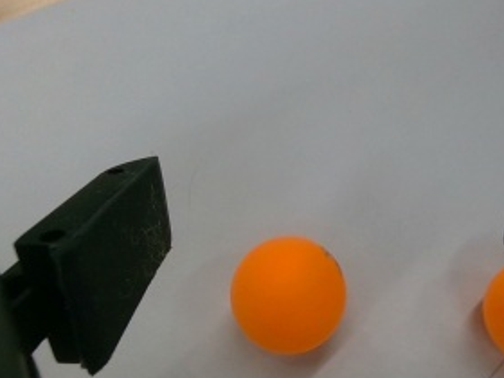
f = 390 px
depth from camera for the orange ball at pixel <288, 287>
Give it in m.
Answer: 0.122 m
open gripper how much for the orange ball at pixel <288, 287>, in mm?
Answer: 37 mm
